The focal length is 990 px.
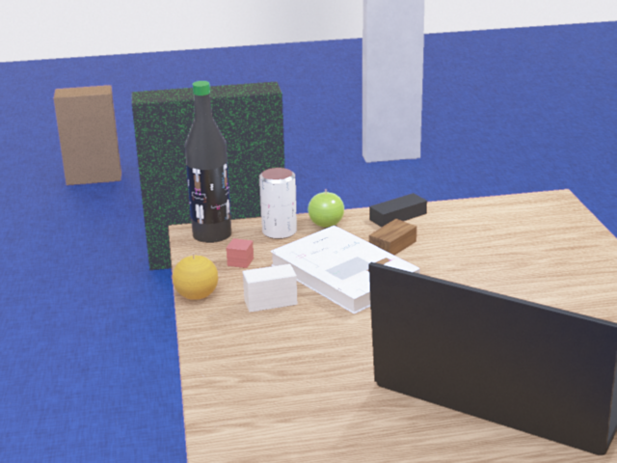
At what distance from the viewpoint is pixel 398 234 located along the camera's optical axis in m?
1.801

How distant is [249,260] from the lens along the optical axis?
1.777 metres

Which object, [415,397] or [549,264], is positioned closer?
[415,397]

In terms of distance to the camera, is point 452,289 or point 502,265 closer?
point 452,289

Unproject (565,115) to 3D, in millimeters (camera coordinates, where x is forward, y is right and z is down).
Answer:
(4994, 1301, -588)

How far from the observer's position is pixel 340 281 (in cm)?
166.2

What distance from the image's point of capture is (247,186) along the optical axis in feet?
11.624

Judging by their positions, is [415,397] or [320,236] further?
[320,236]

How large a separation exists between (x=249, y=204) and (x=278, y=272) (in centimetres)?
195.3

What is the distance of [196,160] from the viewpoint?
1.790m

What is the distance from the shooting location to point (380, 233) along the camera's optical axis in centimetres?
180.6

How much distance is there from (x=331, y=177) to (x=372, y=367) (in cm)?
290.3

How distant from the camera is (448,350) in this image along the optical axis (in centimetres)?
133.3

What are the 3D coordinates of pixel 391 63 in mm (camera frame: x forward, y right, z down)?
(4305, 364, -735)

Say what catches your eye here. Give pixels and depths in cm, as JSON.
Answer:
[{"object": "laptop", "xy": [496, 357], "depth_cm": 129.6}]

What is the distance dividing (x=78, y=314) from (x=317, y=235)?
1.768 meters

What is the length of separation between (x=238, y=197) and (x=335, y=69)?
2.380 meters

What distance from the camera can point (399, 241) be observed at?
180.0 cm
